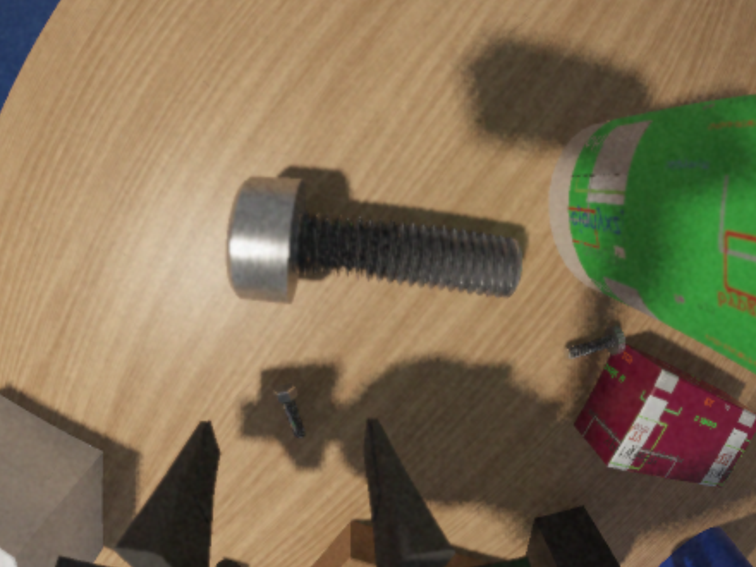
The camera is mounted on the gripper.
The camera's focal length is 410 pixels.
<question>Determine if the end effector, advanced 4.5 cm along its pointing direction, would still be short of the bolt @ 291,406.</question>
<answer>No.</answer>
<question>Lateral shift needed to align the end effector with the box @ 664,421?</question>
<answer>14.3 cm right.</answer>
<question>How far is the bolt @ 607,341 laterally from where the fingertips are?</question>
<answer>12.5 cm right.</answer>
<question>gripper to the bolt @ 351,246: go left or go right?</question>
<answer>Right.</answer>
<question>Robot, how far forward along the tool axis is the bolt @ 351,246 from your fingertips?</question>
<answer>1.8 cm.</answer>
<question>How much further along its pointing direction must the tool tip go to reach the level of the bolt @ 607,341?</question>
<answer>1.6 cm.</answer>
<question>how far is the point at 66,421 in front of gripper along the direction its pointing</question>
<answer>3.0 cm.</answer>
